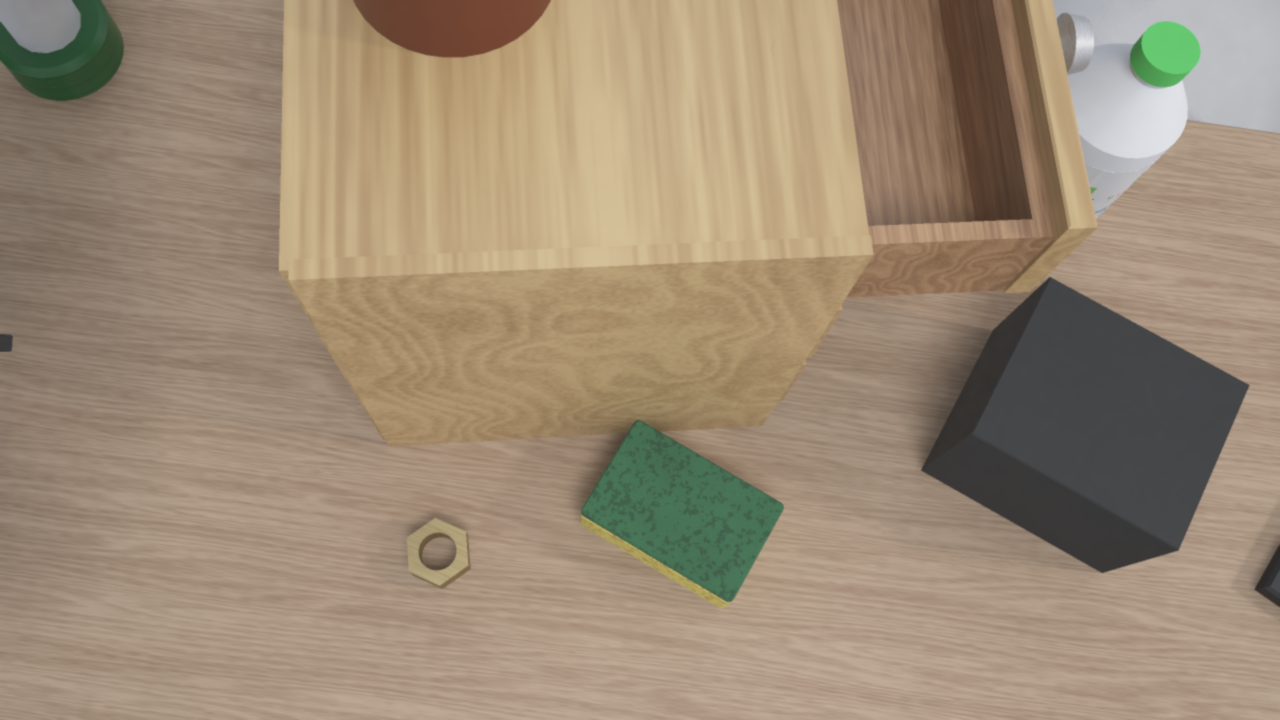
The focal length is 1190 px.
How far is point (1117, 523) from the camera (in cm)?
61.1
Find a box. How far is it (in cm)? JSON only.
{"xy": [1087, 430], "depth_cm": 61.5}
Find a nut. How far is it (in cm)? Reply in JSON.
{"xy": [428, 535], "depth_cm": 65.3}
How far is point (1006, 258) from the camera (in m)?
0.502
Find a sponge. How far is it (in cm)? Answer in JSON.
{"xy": [681, 514], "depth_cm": 64.3}
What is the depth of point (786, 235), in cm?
45.0
